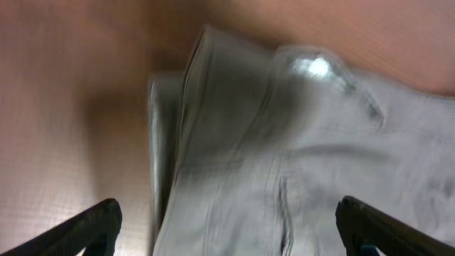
Distance of the grey fabric near x=301, y=131 from the gripper fingertips, in cm?
It measures 14.6 centimetres.
